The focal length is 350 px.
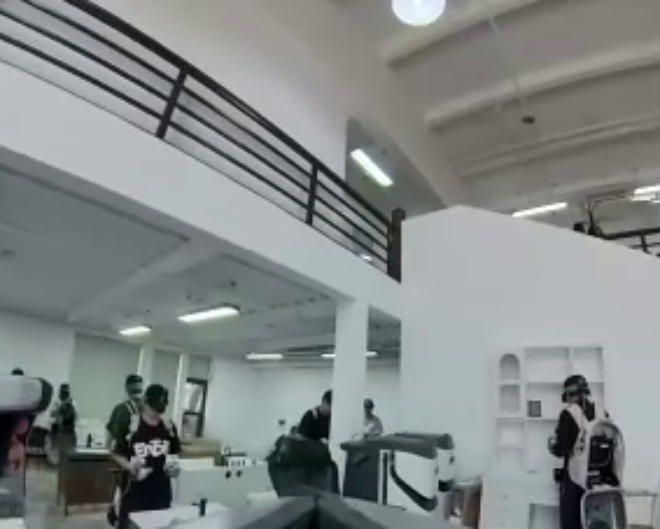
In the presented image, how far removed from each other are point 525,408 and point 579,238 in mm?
1706

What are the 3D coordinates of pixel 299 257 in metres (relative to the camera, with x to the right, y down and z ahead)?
(-0.241, -0.058, 2.801)

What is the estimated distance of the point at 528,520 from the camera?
2.019m

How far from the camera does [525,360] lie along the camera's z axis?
2867 millimetres

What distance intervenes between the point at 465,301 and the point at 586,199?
17.525 feet

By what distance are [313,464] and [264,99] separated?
3.156 meters

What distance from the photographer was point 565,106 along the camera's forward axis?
514.8 centimetres

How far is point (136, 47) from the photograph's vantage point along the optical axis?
2.213 m

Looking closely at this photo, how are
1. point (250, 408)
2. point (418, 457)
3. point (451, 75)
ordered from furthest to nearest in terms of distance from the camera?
point (250, 408) → point (451, 75) → point (418, 457)

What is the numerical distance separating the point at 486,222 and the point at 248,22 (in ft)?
10.472

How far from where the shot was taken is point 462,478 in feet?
9.078

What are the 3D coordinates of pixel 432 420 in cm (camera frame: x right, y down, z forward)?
(106.2, 156.7, 326.6)

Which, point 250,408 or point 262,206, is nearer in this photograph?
point 262,206

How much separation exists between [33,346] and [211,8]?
5826mm

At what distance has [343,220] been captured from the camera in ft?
12.529

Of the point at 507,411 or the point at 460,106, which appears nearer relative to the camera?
the point at 507,411

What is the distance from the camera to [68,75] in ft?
5.944

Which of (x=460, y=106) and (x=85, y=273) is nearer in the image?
(x=85, y=273)

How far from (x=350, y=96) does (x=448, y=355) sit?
127.00 inches

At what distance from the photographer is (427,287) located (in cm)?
388.5

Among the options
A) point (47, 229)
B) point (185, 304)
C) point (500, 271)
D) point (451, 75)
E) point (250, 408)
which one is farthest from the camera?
point (250, 408)

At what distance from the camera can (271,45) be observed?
3394mm

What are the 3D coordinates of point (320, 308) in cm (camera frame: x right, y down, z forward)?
(-11.3, 53.8, 425.4)
